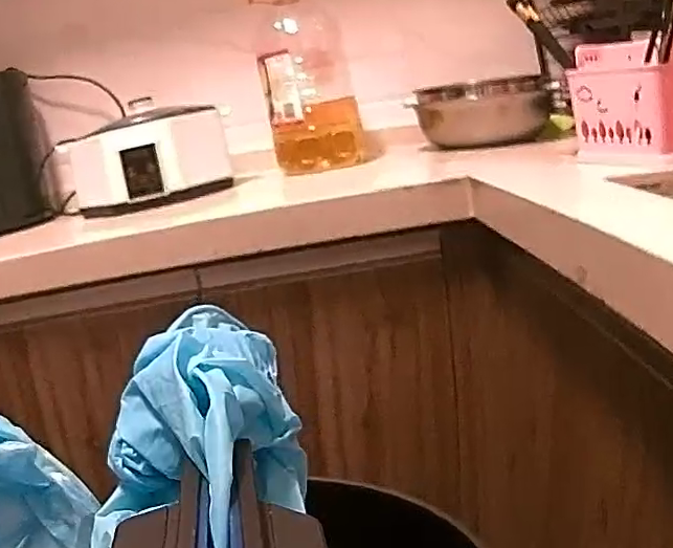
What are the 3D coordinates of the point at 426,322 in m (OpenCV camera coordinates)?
(0.111, 0.058, 0.778)

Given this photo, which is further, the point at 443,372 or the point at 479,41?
the point at 479,41

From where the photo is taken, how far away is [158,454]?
12.3 centimetres

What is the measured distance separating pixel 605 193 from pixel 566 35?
2.776 feet

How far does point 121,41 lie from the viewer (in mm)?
1188

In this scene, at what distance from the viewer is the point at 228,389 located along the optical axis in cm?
12.6

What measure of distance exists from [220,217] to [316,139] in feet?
1.21

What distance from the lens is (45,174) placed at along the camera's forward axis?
115.7 cm

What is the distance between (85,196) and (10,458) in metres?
0.91

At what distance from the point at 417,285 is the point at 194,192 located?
16.28 inches

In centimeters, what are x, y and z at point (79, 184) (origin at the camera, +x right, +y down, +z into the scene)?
(-42.2, -15.2, 99.0)

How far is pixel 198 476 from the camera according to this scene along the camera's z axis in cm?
11.4

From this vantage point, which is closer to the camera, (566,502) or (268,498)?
(268,498)

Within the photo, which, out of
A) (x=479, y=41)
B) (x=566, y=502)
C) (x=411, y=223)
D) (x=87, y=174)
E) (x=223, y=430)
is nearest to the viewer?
(x=223, y=430)

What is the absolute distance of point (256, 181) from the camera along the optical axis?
103.4cm

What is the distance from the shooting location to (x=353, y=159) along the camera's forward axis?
105.7 centimetres

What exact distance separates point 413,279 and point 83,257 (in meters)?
0.40

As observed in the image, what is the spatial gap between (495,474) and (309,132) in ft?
1.98

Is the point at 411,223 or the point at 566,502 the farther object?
the point at 411,223

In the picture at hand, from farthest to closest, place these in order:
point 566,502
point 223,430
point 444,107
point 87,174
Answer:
point 444,107 > point 87,174 > point 566,502 > point 223,430

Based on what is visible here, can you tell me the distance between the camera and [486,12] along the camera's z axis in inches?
48.23

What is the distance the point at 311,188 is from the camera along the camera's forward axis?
0.85m

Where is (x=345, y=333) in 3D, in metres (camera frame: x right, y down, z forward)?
(0.012, 0.072, 0.776)
